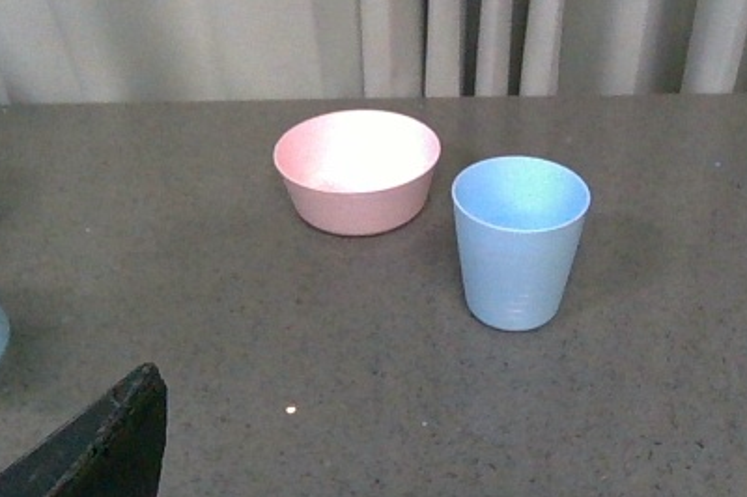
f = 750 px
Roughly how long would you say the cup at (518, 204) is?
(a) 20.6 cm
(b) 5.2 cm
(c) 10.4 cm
c
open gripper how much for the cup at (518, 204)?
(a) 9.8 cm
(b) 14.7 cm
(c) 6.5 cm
c
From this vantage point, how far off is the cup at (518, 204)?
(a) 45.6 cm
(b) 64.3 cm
a
